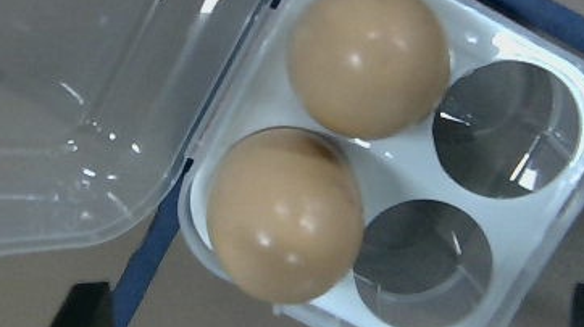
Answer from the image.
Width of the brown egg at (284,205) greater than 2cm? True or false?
True

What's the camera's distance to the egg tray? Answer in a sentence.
The camera is separated from the egg tray by 21cm.

